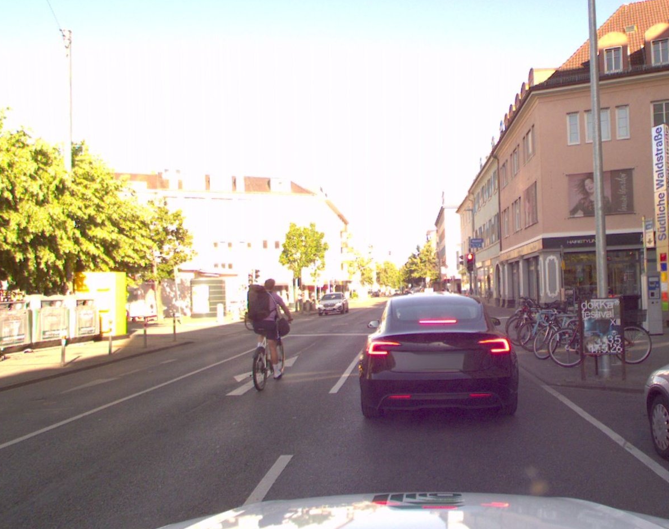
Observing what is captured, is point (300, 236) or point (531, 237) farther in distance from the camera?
point (300, 236)

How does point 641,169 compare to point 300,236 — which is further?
point 300,236

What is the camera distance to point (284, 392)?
27.8 feet

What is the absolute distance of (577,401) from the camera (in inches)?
261

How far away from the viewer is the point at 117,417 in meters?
7.34

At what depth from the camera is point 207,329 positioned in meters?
26.8

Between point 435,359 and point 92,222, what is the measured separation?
18424 millimetres

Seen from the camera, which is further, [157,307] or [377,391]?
[157,307]

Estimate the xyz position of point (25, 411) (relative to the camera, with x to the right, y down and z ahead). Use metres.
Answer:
(-4.35, 2.11, 8.52)

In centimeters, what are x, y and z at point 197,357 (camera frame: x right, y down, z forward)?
(-340, 240, 1471)

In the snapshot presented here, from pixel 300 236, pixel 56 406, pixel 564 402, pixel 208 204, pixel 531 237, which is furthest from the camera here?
pixel 208 204

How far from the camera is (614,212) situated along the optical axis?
24570mm

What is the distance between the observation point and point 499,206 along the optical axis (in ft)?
126

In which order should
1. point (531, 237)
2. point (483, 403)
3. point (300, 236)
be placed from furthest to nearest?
point (300, 236) → point (531, 237) → point (483, 403)

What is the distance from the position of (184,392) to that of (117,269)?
16451mm

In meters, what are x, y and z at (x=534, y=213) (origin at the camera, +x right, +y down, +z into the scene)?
(10.69, -2.65, 27.79)

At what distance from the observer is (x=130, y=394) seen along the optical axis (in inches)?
359

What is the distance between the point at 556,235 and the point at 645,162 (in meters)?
5.18

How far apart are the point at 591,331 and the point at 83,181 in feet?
61.8

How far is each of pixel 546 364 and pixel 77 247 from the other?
16.6 metres

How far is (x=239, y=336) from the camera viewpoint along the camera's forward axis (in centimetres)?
2130

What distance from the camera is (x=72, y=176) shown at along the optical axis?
21.0 m

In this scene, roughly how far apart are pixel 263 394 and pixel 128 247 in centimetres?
1584
